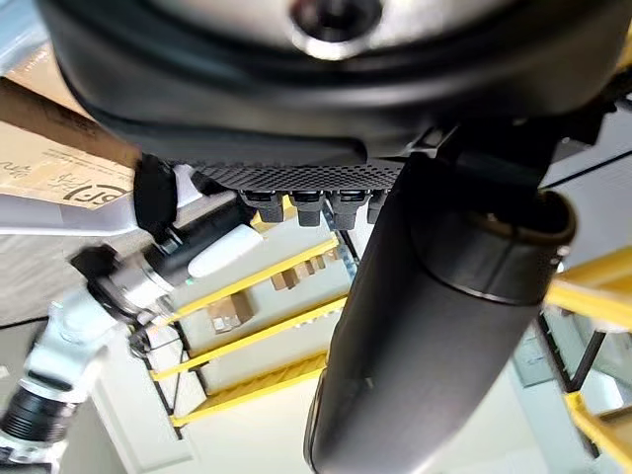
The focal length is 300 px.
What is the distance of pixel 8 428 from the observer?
300mm

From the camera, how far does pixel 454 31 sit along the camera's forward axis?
0.04 metres

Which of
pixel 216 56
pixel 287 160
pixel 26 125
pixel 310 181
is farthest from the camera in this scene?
pixel 26 125

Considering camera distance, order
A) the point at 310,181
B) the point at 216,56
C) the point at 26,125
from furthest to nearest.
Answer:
1. the point at 26,125
2. the point at 310,181
3. the point at 216,56

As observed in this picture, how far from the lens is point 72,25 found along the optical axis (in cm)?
3.8

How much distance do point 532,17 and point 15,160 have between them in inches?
20.93

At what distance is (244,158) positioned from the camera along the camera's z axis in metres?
0.06

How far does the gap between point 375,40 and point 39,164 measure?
52.6cm

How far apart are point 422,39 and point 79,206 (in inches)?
27.37

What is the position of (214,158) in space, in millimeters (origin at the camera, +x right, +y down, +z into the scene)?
(-24, -19, 63)

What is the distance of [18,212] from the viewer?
453 mm

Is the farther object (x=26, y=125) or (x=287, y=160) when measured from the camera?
(x=26, y=125)

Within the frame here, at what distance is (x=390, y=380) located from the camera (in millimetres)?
65

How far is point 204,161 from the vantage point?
0.212 ft

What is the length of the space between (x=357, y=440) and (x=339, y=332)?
1.09 inches

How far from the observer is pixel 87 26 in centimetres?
3.8

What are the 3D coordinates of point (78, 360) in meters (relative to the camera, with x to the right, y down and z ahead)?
(-0.276, 0.122, 0.330)

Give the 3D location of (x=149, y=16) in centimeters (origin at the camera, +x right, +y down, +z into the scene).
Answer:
(-2.3, -3.0, 3.9)

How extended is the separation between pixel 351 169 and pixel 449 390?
0.06m

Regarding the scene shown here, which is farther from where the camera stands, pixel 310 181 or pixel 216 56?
pixel 310 181

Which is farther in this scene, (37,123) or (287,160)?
(37,123)

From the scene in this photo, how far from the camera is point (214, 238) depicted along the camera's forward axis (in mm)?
337

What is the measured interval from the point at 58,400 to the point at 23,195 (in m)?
0.31
